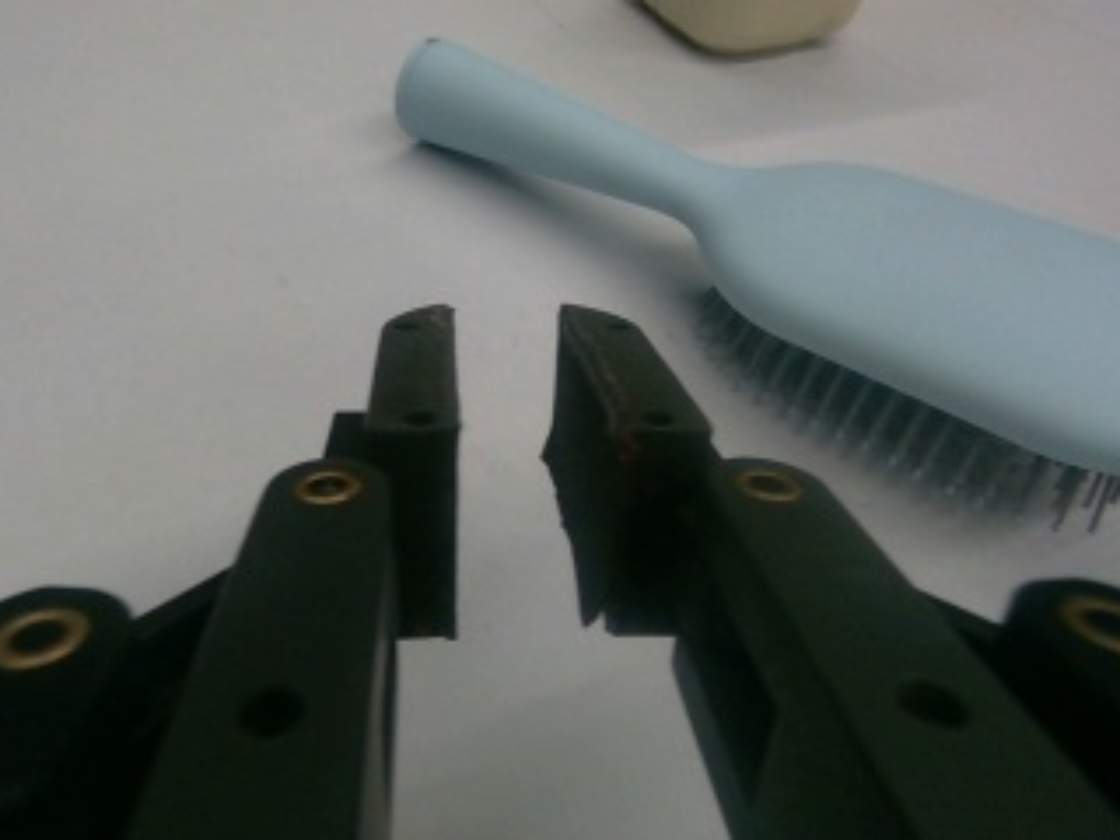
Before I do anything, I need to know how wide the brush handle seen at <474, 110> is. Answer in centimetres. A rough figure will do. I'd put it at 2 centimetres.
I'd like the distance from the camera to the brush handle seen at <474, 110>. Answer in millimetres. I'd estimate 225 millimetres.
